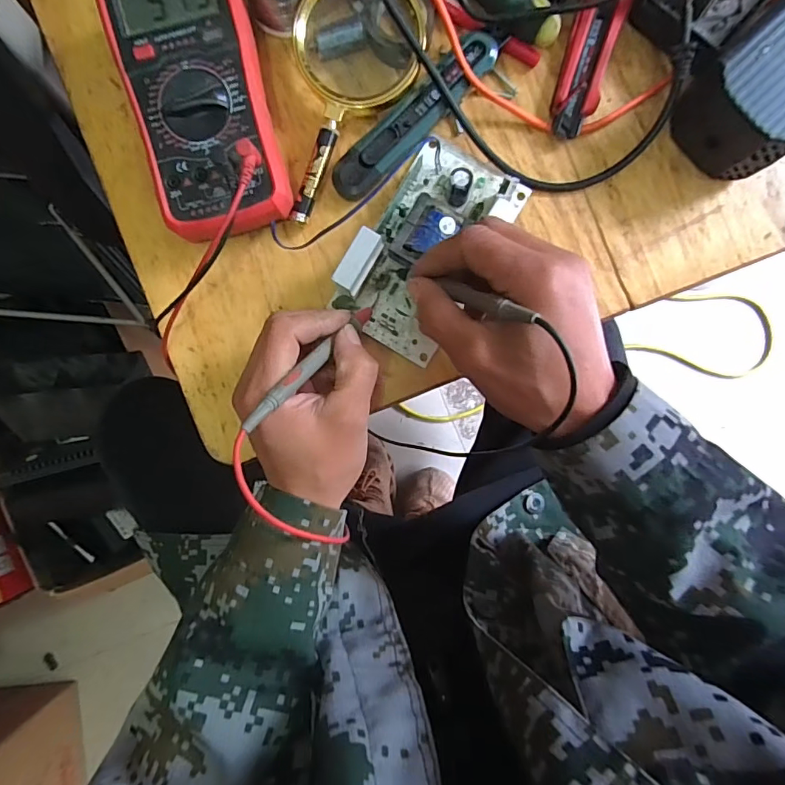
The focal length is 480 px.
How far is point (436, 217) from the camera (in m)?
0.31
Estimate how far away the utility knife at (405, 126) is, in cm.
33.7
